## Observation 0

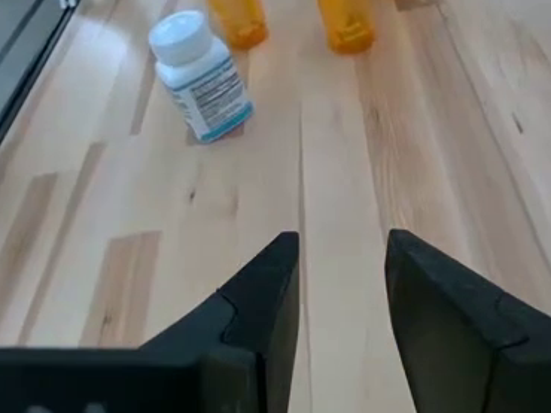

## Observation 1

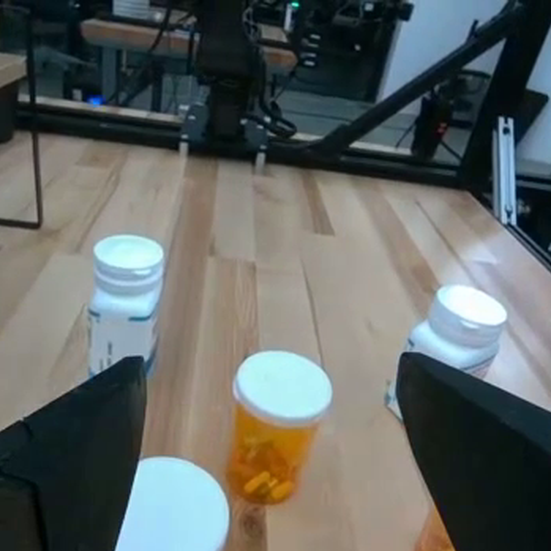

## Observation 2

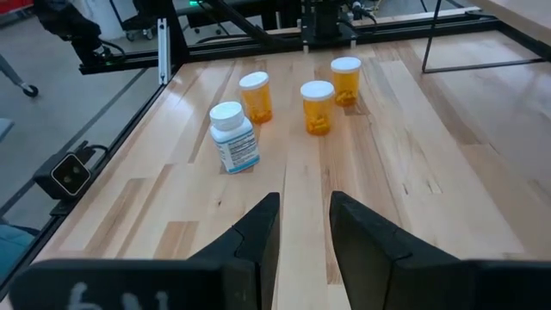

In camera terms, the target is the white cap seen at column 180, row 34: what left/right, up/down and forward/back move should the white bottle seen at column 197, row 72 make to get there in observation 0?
Left: 0.8 cm, then up: 2.1 cm, then back: 1.3 cm
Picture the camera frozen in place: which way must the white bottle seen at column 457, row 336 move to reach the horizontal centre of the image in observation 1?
Left
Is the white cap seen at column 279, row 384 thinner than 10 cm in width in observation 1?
Yep
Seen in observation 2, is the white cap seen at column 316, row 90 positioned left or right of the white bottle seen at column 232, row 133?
Right
